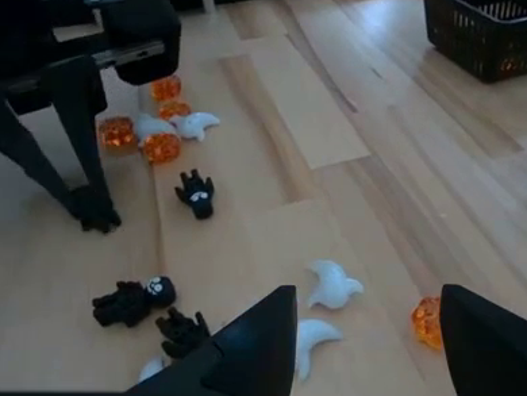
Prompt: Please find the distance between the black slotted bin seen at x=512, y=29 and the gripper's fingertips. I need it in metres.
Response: approx 0.285 metres

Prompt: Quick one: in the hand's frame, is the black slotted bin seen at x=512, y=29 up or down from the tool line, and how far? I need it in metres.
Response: up by 0.078 metres

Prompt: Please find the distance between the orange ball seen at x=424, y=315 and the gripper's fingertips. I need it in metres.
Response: approx 0.094 metres

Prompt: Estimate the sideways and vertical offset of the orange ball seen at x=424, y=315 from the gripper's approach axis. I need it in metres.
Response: right by 0.033 metres; down by 0.049 metres

